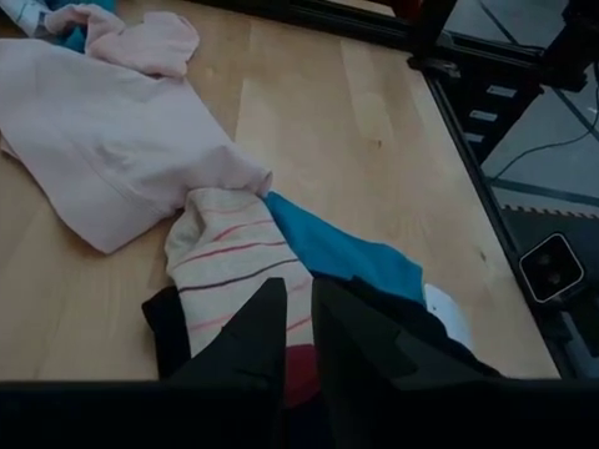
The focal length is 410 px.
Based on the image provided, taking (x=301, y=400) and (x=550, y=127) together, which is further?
(x=550, y=127)

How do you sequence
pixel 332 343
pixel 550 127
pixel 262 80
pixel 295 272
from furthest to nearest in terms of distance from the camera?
pixel 550 127
pixel 262 80
pixel 295 272
pixel 332 343

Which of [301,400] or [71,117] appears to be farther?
[71,117]

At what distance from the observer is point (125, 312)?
0.772ft

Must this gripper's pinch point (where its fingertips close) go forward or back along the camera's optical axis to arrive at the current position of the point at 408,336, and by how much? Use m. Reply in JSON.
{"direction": "back", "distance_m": 0.035}

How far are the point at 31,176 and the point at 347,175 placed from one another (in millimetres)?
263

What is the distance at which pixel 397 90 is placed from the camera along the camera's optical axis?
53.0cm

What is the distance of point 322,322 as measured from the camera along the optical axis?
0.301ft

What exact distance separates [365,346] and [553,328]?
31.3cm

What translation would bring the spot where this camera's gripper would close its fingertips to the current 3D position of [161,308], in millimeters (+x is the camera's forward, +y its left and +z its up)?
(105, 76, -26)

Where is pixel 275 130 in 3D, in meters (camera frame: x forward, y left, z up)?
(0.402, 0.025, 0.093)

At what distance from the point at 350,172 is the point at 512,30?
3832mm

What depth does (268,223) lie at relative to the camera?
266 mm

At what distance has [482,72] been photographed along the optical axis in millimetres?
657

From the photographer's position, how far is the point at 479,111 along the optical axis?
0.701m

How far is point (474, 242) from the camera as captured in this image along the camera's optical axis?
36.8 centimetres

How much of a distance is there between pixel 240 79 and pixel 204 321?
328mm

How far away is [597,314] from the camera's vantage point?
11.77 inches

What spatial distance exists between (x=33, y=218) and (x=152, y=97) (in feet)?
0.572

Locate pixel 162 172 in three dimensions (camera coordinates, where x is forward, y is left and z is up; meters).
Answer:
(0.268, 0.093, 0.035)

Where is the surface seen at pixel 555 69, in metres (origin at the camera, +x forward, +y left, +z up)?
(0.676, -0.404, 0.246)

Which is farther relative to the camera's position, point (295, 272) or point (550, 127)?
point (550, 127)

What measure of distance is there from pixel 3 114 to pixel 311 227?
257mm

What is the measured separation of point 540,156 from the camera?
2.397 meters

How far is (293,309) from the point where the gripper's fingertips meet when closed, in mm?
111

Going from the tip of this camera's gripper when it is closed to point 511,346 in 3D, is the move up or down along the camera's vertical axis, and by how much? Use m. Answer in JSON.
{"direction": "down", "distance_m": 0.067}

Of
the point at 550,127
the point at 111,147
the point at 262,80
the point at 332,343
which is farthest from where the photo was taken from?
the point at 550,127
